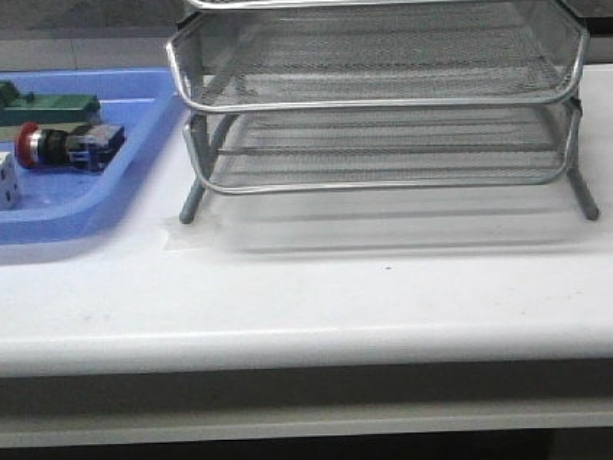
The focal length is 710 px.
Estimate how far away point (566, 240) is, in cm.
47.2
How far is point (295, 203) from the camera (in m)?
0.531
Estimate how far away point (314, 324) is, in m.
0.397
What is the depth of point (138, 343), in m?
0.388
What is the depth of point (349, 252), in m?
0.467
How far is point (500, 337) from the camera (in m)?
0.390
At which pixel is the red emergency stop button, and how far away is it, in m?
(84, 146), 0.570 m
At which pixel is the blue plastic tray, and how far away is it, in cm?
(58, 206), 53.6 cm
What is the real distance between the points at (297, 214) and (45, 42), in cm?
48.9
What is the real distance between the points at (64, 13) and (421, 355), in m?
0.627
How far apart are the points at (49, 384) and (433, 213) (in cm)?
36.0
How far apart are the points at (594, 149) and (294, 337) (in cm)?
33.0
